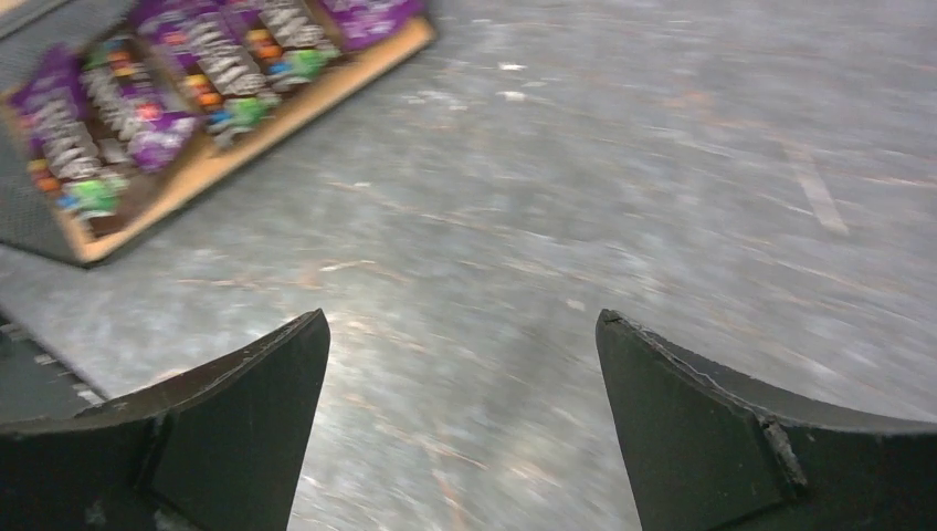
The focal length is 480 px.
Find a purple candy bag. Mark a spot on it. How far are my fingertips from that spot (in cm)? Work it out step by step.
Where the fingertips would meet: pixel (460, 321), depth ≈ 15.0 cm
Purple candy bag: pixel (147, 118), depth ≈ 30.6 cm
Forward = object depth − fingertip depth = 30.6 − 15.0 = 15.6 cm
Right of the fingertips ≈ -20.4 cm
Down from the fingertips ≈ -11.2 cm
Distance = √(forward² + right² + down²) = √(15.6² + (-20.4)² + (-11.2)²) = 28.0 cm
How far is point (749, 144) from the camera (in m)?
0.338
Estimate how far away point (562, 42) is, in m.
0.359
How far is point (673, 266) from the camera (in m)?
0.320
